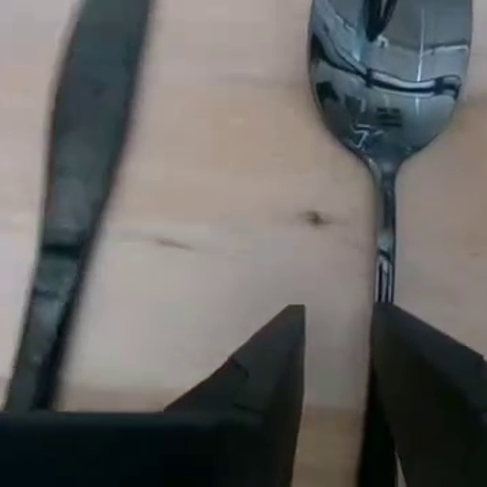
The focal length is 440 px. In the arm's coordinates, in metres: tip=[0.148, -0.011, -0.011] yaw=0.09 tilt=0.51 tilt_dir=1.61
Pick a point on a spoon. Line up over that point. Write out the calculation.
Spoon: at (388, 45)
Spot straight below the gripper: (334, 320)
Error right in the picture ≈ 0.013 m
Error up in the picture ≈ 0.070 m
Picture right, in the arm's axes = (cos(yaw), sin(yaw)) = (cos(0.09), sin(0.09)) = (0.996, 0.090)
Picture up, in the arm's axes = (-sin(yaw), cos(yaw)) = (-0.090, 0.996)
Move = error right × picture right + error up × picture up = 0.013 × (0.996, 0.090) + 0.070 × (-0.090, 0.996) = (0.007, 0.071) m
New position = tip + move = (0.148, -0.011) + (0.007, 0.071) = (0.155, 0.060) m
Length of the move = √(0.007² + 0.071²) = 0.071 m
Lined up already (within 0.02 m)? 0.071 ≥ 0.02, so no
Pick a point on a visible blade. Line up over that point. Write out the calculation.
Visible blade: at (106, 46)
Spot straight below the gripper: (334, 320)
Error right in the picture ≈ -0.066 m
Error up in the picture ≈ 0.079 m
Picture right, in the arm's axes = (cos(yaw), sin(yaw)) = (cos(0.09), sin(0.09)) = (0.996, 0.090)
Picture up, in the arm's axes = (-sin(yaw), cos(yaw)) = (-0.090, 0.996)
Move = error right × picture right + error up × picture up = -0.066 × (0.996, 0.090) + 0.079 × (-0.090, 0.996) = (-0.073, 0.073) m
New position = tip + move = (0.148, -0.011) + (-0.073, 0.073) = (0.075, 0.062) m
Length of the move = √((-0.073)² + 0.073²) = 0.103 m
Lined up already (within 0.02 m)? 0.103 ≥ 0.02, so no
